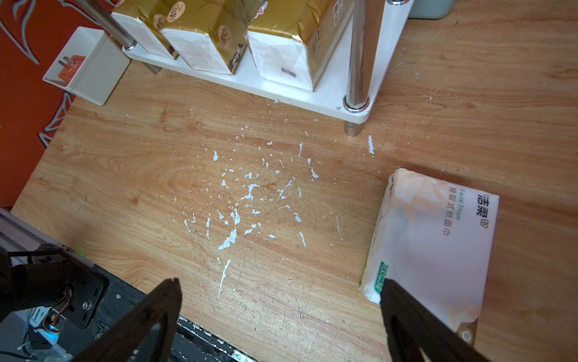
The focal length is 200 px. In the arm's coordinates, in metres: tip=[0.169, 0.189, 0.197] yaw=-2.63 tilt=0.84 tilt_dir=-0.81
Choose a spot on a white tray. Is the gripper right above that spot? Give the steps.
White tray: at (322, 101)
Where the gripper would land: (321, 268)
Error right in the image ~ 0.018 m
Error up in the image ~ 0.191 m
Image right, in the arm's axes = (cos(yaw), sin(yaw)) = (cos(-2.63), sin(-2.63)) = (-0.872, -0.490)
Image up, in the arm's axes = (-sin(yaw), cos(yaw)) = (0.490, -0.872)
Move = error right * image right + error up * image up = 0.018 * (-0.872, -0.490) + 0.191 * (0.490, -0.872) = (0.078, -0.175) m
New position = tip + move = (0.169, 0.189) + (0.078, -0.175) = (0.247, 0.014) m
Length of the move = sqrt(0.078**2 + (-0.175)**2) = 0.192 m
Lined up (within 0.02 m)? 0.192 >= 0.02, so no
